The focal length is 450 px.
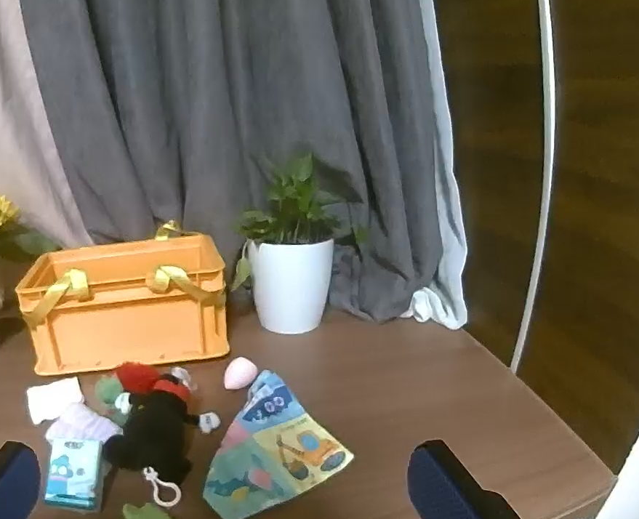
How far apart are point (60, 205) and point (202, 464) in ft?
1.827

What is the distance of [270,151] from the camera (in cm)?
77.7

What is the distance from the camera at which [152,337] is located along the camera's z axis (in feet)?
1.914

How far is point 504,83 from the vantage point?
0.583 metres

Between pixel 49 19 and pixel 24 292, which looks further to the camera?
pixel 49 19

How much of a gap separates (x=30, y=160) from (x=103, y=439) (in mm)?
525

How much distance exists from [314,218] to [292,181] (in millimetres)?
80

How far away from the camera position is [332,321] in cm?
76.1

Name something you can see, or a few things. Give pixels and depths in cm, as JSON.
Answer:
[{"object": "black plush", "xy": [153, 430], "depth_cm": 40.0}, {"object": "orange crate", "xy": [128, 314], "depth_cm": 55.9}, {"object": "white pot", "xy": [292, 285], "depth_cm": 68.0}, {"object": "brown wood-grain table", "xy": [398, 394], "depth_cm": 56.4}]

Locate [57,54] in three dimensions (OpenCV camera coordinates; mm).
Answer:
(-415, -366, 607)

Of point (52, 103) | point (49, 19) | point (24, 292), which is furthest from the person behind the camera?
point (52, 103)

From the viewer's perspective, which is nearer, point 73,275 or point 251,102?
point 73,275

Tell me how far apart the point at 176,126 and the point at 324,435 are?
1.859 ft

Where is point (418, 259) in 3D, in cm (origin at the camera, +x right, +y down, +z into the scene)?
(16.6, -0.3, 73.9)

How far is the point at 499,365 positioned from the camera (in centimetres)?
63.8

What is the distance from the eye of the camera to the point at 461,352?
677 mm

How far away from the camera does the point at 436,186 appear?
73.2cm

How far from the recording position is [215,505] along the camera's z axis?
35.1 cm
